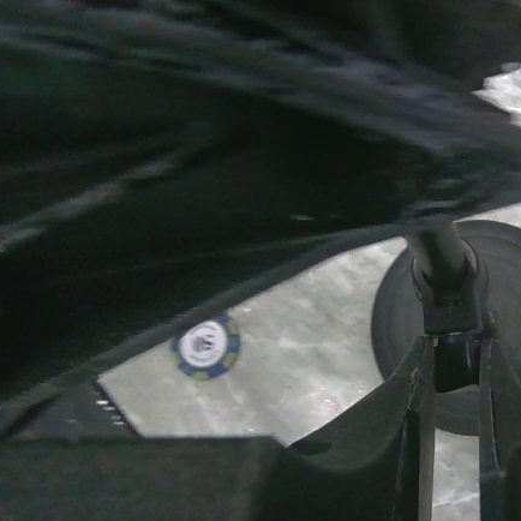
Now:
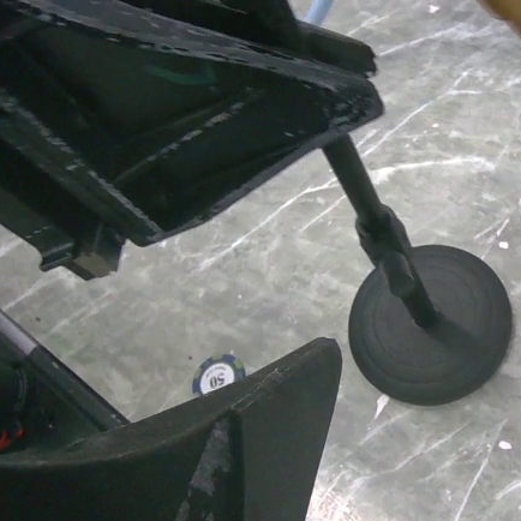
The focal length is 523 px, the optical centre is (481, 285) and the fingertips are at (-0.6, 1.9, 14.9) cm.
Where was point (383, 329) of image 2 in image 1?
[413, 320]
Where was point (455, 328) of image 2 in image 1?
[507, 352]
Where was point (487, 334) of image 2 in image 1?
out of view
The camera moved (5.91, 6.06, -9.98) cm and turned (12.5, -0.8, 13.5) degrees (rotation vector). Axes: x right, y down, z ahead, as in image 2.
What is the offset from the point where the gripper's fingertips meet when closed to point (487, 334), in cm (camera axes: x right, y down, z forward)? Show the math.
Same point in image 1: out of view, so can't triangulate
Depth by eye ≈ 35.3 cm
Right of the camera = (x - centre x) · depth / focal length = (487 - 481) · 35.3 / 523 = 0.4 cm
Down from the camera = (y - centre y) · depth / focal length = (334 - 285) · 35.3 / 523 = 3.3 cm
Offset = (right, down, depth) - fingertips = (0.4, 3.3, 35.3) - (-0.6, 1.9, 14.9) = (1.0, 1.4, 20.4) cm
Would the fingertips close on that exact spot? no
